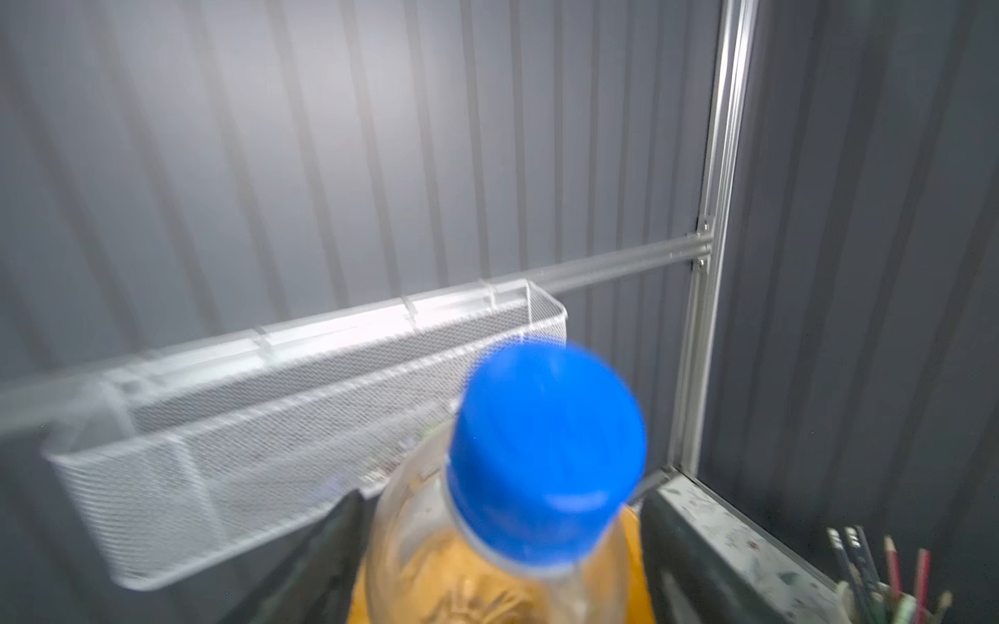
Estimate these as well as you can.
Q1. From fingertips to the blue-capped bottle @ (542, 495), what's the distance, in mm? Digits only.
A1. 45

